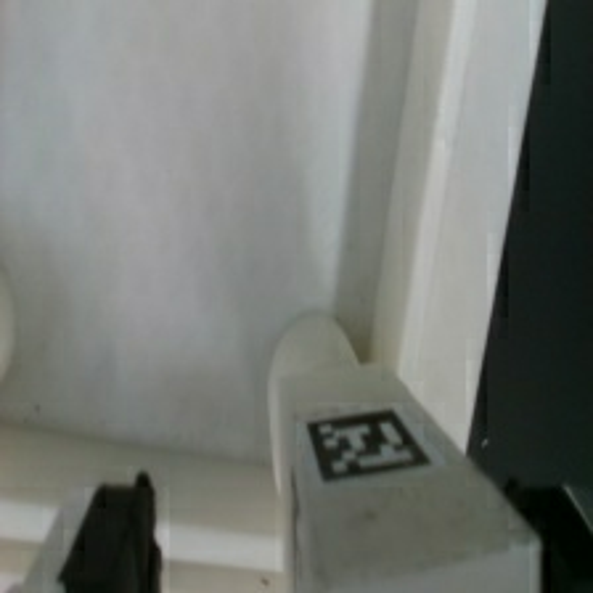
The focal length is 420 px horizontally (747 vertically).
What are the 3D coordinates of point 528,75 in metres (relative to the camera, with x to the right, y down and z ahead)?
(0.063, -0.034, 0.117)

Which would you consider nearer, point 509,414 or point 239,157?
point 239,157

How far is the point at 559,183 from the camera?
0.510 ft

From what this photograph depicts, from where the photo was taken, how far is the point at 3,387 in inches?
5.32

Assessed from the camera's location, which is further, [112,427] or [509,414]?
[509,414]

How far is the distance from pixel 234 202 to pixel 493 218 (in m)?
0.08

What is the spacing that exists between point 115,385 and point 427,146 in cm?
10.8

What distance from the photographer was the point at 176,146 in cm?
13.1

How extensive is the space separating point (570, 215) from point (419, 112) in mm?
77

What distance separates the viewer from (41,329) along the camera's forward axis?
0.13 metres

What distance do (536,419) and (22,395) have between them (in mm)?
190

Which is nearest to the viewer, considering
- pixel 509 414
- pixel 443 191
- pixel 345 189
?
pixel 443 191

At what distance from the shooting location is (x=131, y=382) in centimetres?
14.1

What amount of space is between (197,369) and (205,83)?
53mm

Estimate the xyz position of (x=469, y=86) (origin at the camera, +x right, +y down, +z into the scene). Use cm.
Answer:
(4.6, -3.2, 11.5)

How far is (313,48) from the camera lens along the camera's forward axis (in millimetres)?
132

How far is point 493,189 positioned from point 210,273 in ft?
0.29

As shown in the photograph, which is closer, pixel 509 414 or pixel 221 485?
pixel 221 485

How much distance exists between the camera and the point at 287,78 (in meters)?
0.13

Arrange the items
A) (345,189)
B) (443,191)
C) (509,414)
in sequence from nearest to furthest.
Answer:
(443,191) < (345,189) < (509,414)

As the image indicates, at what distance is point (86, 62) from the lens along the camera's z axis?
0.406ft

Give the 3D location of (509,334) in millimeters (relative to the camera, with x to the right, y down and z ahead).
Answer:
(81, 9, 163)

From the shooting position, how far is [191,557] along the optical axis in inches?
5.01
